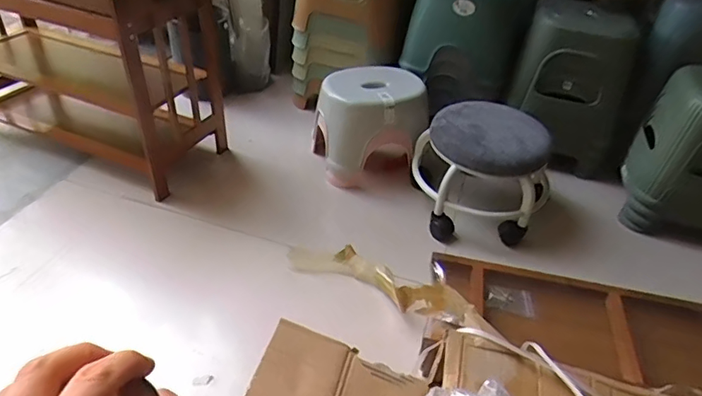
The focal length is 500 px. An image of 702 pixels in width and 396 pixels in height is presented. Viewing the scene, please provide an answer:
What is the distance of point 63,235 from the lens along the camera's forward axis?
1150mm

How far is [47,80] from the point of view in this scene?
5.102 feet

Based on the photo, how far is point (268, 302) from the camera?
103.1cm

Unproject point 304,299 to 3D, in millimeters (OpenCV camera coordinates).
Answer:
(-98, 212, 1058)

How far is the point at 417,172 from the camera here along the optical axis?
1.25 m

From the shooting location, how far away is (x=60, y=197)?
124.0 cm

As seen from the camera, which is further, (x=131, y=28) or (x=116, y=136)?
(x=116, y=136)

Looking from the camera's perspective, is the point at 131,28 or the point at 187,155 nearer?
the point at 131,28

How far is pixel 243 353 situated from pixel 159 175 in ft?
1.66

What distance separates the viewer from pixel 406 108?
1287 millimetres

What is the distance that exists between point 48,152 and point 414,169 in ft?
3.29

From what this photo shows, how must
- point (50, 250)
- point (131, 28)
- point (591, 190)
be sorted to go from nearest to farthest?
point (131, 28)
point (50, 250)
point (591, 190)

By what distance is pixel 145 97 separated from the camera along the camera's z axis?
109.1cm

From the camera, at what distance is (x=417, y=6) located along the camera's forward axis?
1.39 meters

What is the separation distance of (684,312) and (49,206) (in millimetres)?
1424

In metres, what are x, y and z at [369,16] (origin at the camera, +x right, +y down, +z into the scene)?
(0.052, -0.507, 1.412)

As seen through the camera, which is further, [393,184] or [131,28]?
[393,184]

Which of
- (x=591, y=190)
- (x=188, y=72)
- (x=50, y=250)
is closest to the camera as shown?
(x=50, y=250)

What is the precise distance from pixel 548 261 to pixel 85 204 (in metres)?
1.26

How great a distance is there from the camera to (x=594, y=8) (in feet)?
4.28

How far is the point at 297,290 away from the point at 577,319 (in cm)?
55.6

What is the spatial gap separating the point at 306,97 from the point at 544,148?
796 millimetres

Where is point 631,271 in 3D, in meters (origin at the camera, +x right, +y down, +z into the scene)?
(0.764, 0.201, 1.377)
